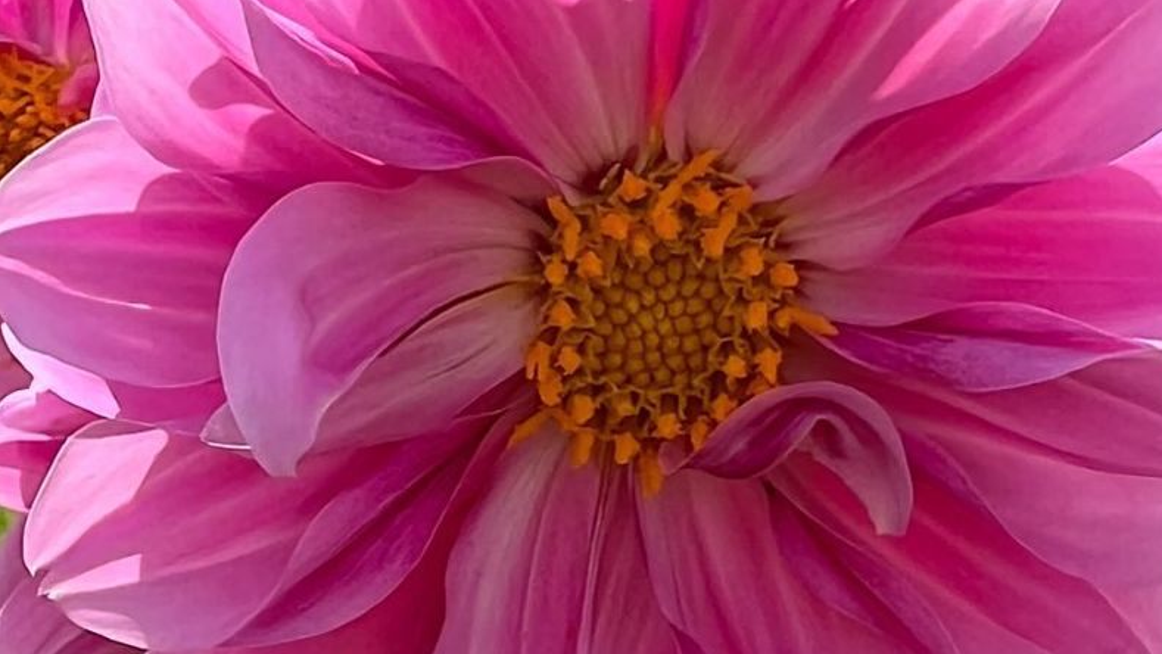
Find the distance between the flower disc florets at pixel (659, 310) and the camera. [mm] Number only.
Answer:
340
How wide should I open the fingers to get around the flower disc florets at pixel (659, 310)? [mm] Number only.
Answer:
30
